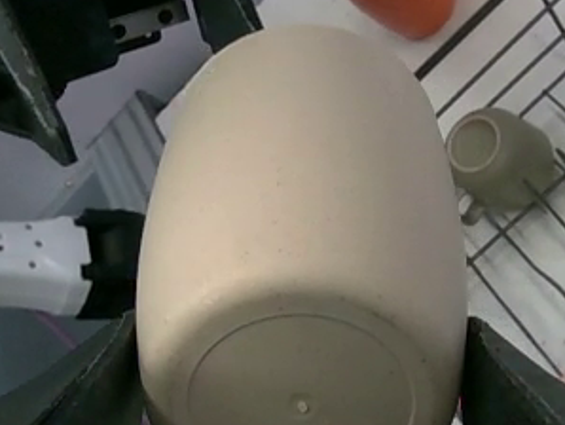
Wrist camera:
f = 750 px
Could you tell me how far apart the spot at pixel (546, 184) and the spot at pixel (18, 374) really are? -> 0.606 metres
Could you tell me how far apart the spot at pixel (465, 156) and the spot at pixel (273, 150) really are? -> 0.381 metres
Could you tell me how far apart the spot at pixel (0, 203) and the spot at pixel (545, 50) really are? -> 0.661 metres
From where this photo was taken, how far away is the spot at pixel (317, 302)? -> 0.109 metres
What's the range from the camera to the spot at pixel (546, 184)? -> 0.504 metres
